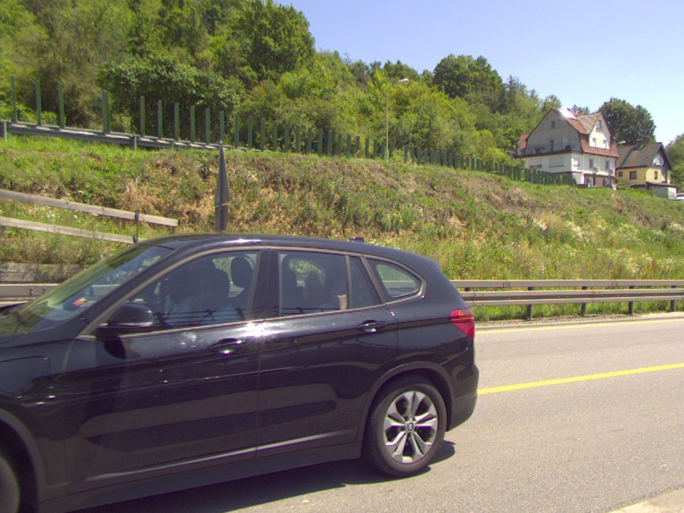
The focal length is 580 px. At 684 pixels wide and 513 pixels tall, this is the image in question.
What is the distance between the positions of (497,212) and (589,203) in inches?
507

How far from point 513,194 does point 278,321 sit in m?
26.8

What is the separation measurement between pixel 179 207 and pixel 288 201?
11.9 feet

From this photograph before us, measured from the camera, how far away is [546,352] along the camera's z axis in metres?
8.64

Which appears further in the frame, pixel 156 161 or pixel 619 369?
pixel 156 161

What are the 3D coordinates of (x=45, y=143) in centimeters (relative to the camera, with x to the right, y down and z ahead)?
(-835, -306, 1633)

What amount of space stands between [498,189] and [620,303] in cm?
1291

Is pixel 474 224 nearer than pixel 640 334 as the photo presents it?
No

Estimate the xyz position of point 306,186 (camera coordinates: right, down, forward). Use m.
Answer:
(-1.23, -2.30, 19.88)

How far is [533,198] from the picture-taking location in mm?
30702

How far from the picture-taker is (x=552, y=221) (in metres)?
27.3

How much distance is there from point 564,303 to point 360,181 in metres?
9.50

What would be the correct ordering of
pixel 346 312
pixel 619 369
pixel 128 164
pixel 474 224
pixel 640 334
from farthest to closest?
pixel 474 224 > pixel 128 164 > pixel 640 334 > pixel 619 369 > pixel 346 312

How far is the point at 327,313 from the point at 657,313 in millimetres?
13462

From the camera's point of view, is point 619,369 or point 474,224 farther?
point 474,224

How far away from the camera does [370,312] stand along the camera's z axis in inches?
150

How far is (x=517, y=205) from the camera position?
1127 inches

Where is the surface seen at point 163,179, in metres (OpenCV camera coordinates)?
(-5.16, -2.14, 16.78)

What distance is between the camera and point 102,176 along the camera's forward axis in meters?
15.8

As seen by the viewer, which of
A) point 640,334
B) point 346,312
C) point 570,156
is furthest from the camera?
point 570,156

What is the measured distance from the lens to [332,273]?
13.7ft

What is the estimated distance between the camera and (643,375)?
7.29 meters

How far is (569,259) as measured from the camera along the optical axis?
1963cm
